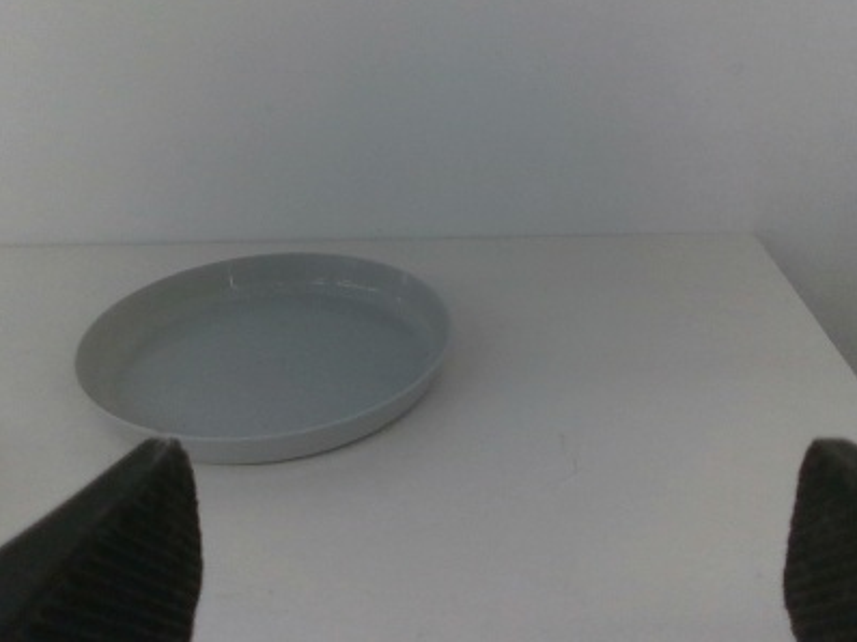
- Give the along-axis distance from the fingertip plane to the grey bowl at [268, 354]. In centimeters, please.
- about 36.0 cm
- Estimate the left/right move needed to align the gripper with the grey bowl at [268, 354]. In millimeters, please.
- left by 98 mm
